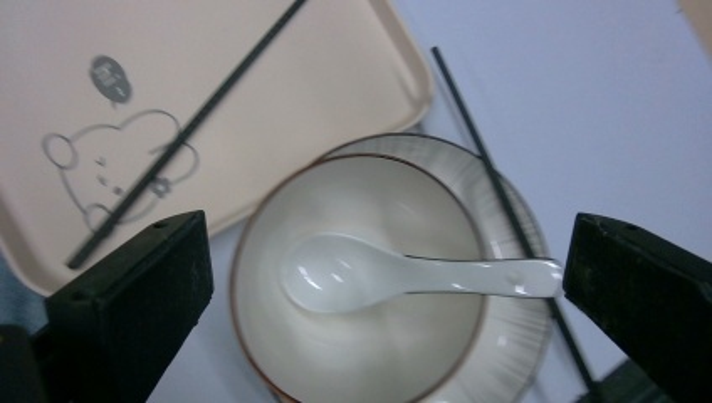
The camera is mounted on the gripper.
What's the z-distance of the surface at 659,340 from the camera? 0.066 m
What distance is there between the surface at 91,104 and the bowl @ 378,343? 0.218 m
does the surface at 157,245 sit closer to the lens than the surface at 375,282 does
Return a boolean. True
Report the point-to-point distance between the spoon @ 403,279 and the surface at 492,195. 0.086 m
